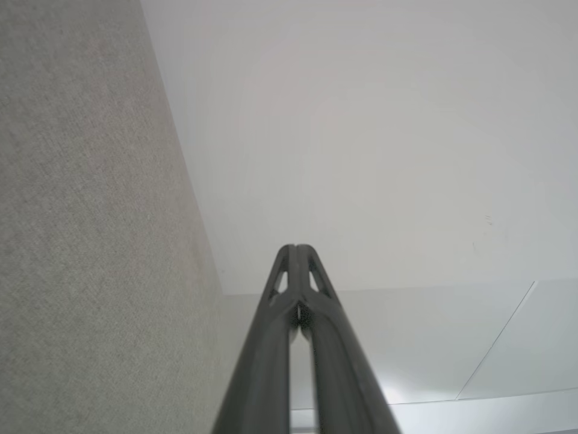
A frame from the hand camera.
Prompt: Figure out whether the spot at pixel column 427, row 32 or the spot at pixel column 456, row 217 is nearer the camera.
Response: The spot at pixel column 427, row 32.

Prompt: Of the spot at pixel column 403, row 184 and the spot at pixel column 434, row 82, which sits deeper in the scene?
Response: The spot at pixel column 403, row 184.

Prompt: Depth estimate for the spot at pixel column 267, row 194, please. No need to be exact. Spell it out.
Response: Sixty-eight centimetres.

Prompt: Does the spot at pixel column 50, row 375 lie farther from the camera than the spot at pixel column 176, row 374?
Response: No.

Prompt: From the spot at pixel column 456, row 217, how far is the spot at pixel column 176, row 374? No need to be exact. Spell it out.
Response: Sixty-three centimetres.

Prompt: For the log: distance between the spot at pixel column 267, row 194 and the spot at pixel column 434, row 82? No need to be exact. Spell it out.
Response: Forty centimetres.

